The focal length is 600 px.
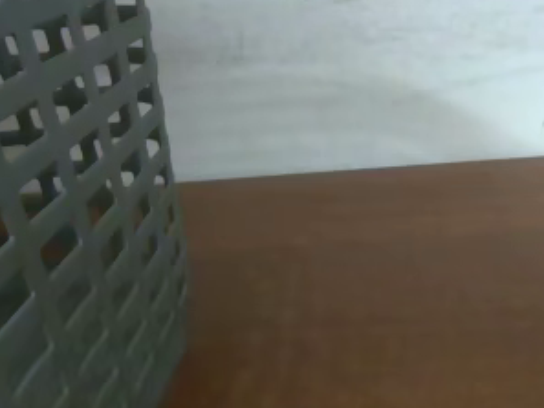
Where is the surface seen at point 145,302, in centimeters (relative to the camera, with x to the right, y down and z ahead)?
(-6.3, 5.1, 32.0)

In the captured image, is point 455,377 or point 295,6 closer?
point 455,377

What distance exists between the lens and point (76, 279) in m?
0.25

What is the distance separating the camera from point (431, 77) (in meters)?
0.58

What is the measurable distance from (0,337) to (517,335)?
27.7cm

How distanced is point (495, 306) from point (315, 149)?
0.31 meters

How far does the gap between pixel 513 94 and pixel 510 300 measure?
0.27 metres

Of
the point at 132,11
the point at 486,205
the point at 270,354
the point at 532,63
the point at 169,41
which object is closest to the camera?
the point at 132,11

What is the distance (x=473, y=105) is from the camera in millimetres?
583

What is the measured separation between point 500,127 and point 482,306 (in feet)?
0.89

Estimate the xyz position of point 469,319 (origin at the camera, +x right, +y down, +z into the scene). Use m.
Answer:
(0.128, 0.075, 0.369)

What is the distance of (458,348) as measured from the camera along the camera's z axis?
34.6 cm

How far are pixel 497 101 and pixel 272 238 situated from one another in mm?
269

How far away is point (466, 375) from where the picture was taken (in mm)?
325

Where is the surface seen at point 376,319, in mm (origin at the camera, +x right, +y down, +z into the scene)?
(69, 77, 389)

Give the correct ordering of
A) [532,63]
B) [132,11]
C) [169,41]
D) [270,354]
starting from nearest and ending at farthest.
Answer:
[132,11]
[270,354]
[532,63]
[169,41]

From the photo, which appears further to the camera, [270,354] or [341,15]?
[341,15]

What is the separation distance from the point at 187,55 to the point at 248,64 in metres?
0.06

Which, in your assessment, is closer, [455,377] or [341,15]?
[455,377]

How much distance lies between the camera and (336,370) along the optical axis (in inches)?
13.89

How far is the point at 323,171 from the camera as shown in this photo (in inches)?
25.39

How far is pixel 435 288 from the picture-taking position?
40.8 centimetres

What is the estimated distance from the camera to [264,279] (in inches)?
18.07
